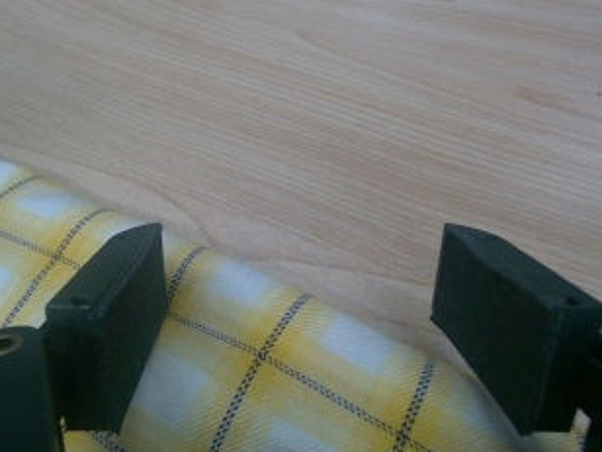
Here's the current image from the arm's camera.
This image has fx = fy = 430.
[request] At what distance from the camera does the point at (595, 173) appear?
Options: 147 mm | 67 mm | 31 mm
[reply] 147 mm
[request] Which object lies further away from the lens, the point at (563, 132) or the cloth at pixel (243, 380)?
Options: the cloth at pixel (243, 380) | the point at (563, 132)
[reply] the point at (563, 132)
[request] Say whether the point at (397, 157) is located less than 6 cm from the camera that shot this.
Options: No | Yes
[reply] No
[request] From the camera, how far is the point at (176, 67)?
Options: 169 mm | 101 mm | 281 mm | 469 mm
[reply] 169 mm
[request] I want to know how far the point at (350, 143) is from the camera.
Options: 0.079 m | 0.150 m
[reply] 0.150 m
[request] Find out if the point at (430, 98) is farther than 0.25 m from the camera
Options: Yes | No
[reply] No
